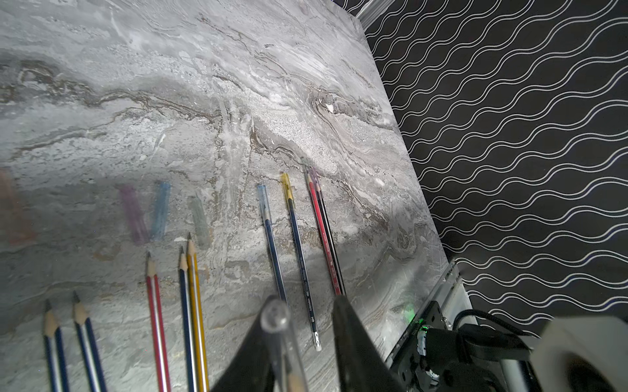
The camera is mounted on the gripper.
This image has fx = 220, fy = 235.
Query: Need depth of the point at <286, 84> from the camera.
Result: Roughly 35.2 centimetres
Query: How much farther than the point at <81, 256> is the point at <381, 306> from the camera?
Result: Roughly 19.3 centimetres
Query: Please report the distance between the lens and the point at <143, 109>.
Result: Roughly 20.5 centimetres
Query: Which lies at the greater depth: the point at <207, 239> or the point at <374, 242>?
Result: The point at <374, 242>
